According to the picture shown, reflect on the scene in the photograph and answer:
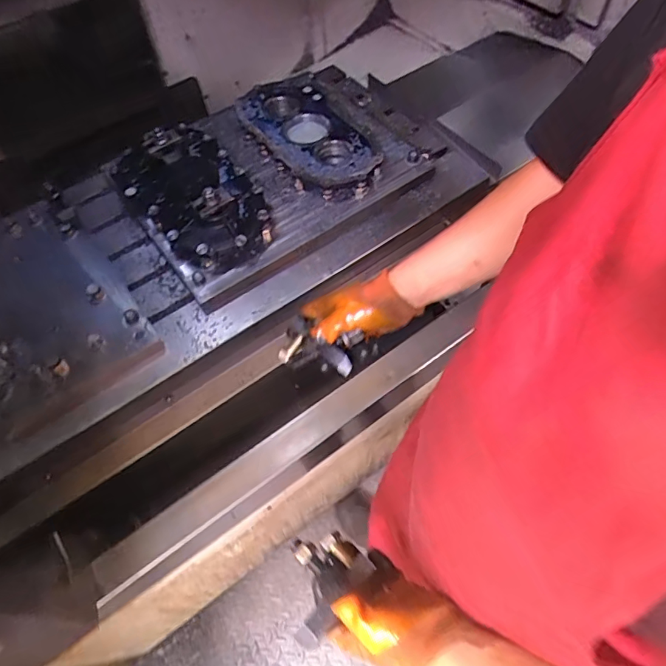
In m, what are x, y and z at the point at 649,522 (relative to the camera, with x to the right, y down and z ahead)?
(0.132, 0.079, 0.200)

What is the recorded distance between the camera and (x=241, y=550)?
104.3cm

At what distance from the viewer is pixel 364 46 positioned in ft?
6.885

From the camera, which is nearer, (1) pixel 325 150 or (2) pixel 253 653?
(1) pixel 325 150

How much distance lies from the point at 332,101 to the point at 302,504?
96.0 cm

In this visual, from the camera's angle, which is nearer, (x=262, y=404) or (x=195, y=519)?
(x=195, y=519)

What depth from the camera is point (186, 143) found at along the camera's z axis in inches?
42.13

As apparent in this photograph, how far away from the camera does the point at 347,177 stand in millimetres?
1013

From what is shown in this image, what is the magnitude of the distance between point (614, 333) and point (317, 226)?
826 mm

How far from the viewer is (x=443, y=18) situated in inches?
73.07

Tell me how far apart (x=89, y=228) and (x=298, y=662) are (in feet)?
3.850

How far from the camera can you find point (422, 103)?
4.291ft

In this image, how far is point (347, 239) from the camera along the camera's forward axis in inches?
40.32

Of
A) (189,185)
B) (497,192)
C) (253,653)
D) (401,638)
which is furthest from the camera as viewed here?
(253,653)

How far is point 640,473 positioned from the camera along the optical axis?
0.680 ft

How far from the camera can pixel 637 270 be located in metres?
0.234

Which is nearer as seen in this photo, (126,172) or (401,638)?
(401,638)

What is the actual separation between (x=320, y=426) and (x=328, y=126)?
2.272 ft

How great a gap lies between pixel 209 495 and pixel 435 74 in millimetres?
1319

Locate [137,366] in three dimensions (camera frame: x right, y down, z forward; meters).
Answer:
(-0.363, 0.063, 0.886)

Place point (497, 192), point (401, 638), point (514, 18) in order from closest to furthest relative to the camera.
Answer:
point (401, 638)
point (497, 192)
point (514, 18)

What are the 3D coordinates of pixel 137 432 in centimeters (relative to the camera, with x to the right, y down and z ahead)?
(-37.7, 19.1, 92.0)

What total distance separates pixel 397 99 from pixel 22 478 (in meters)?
1.204
